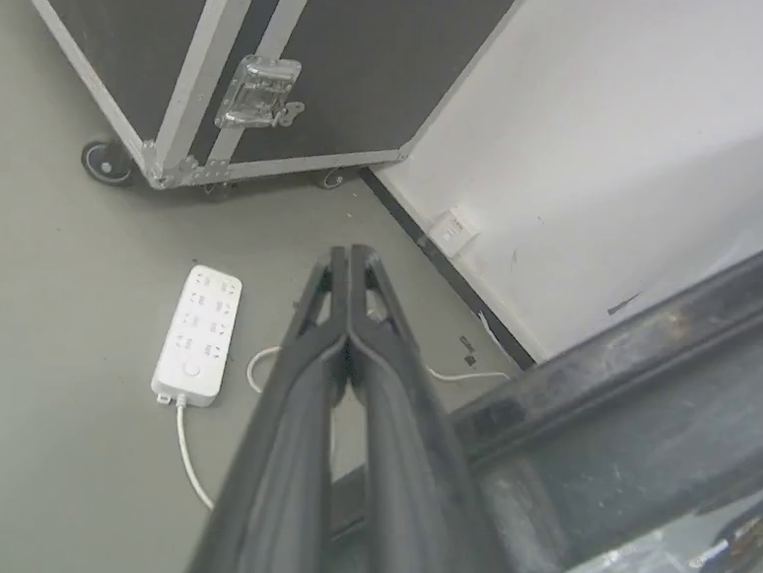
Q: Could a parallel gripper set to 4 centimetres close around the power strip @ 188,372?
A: no
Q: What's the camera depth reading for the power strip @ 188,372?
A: 72.0 centimetres
